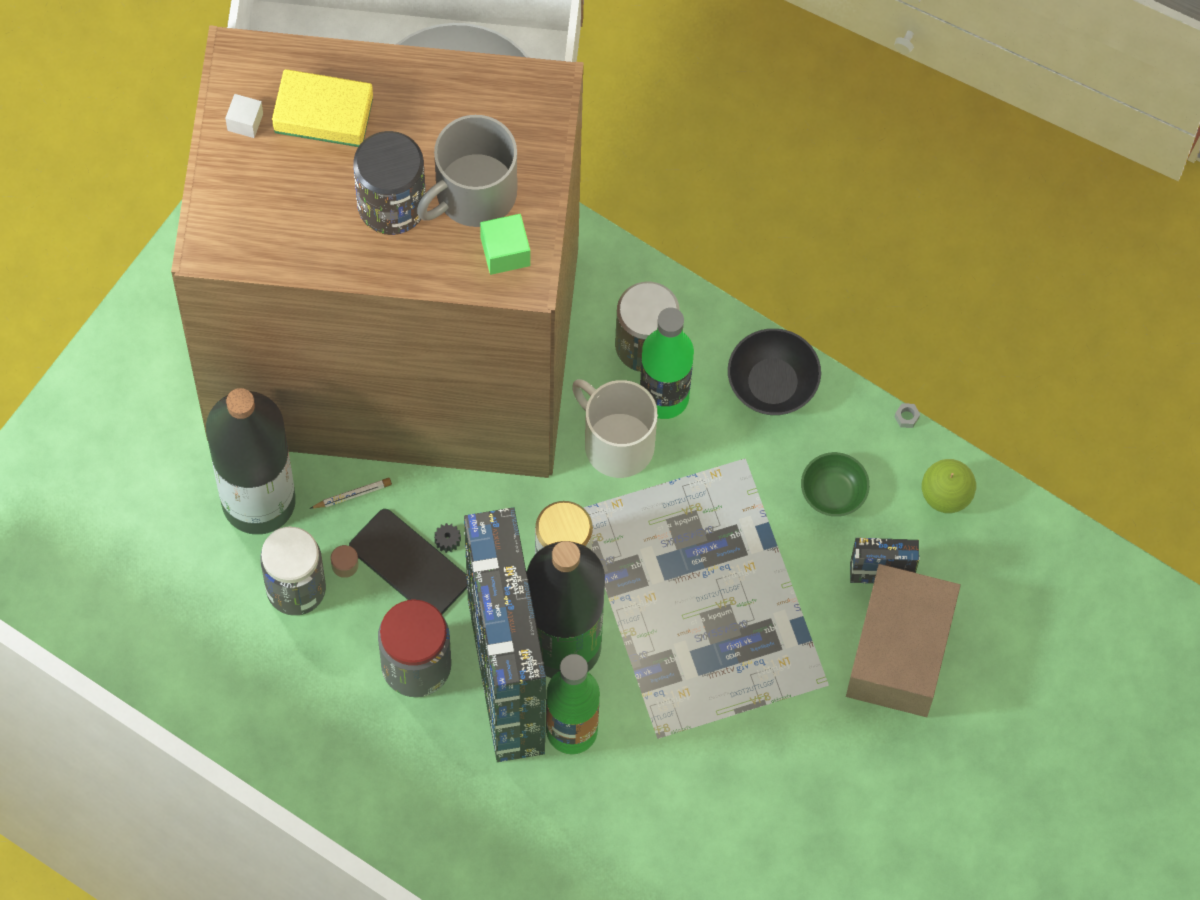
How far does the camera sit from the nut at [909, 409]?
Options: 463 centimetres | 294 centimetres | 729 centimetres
463 centimetres
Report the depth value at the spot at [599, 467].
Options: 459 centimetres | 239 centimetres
459 centimetres
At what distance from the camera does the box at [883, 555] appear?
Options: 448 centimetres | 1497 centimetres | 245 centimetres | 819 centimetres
448 centimetres
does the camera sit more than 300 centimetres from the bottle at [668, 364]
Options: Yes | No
Yes
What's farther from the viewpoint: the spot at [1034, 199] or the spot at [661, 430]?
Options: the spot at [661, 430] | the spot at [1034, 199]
the spot at [1034, 199]
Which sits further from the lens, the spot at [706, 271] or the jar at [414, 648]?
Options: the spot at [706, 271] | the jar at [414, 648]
the spot at [706, 271]
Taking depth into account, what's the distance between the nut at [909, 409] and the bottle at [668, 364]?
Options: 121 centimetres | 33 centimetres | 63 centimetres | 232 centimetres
33 centimetres
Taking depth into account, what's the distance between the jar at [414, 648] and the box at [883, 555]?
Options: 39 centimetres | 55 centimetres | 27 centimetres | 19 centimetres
55 centimetres
